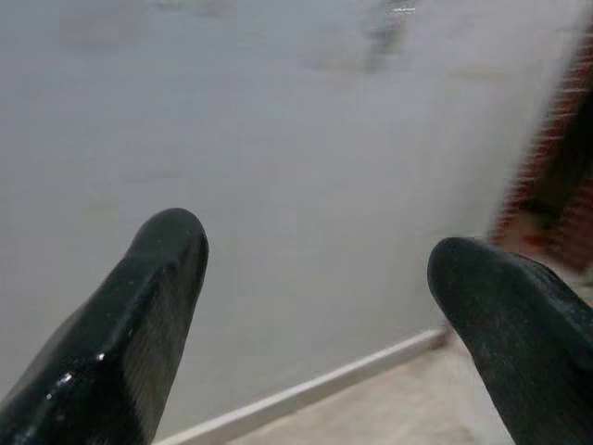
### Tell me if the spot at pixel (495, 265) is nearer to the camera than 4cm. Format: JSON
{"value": false}

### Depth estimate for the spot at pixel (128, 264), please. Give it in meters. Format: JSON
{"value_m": 0.073}

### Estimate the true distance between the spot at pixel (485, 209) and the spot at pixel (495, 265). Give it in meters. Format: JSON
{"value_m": 0.870}

